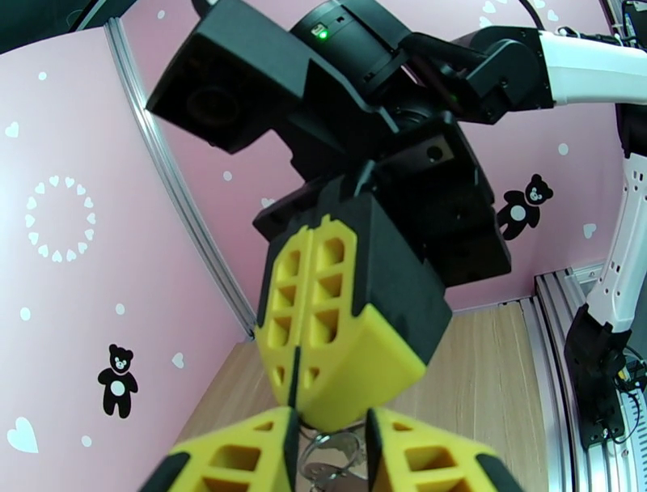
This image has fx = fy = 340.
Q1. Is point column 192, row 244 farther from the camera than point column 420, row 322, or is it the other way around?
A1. point column 192, row 244

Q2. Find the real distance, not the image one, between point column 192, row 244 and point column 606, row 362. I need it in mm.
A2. 882

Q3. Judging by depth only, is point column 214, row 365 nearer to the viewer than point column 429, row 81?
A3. Nope.

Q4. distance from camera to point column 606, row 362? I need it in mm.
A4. 279

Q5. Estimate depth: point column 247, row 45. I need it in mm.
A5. 84

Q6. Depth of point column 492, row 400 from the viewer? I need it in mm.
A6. 433

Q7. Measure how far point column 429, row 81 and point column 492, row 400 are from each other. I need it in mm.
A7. 453

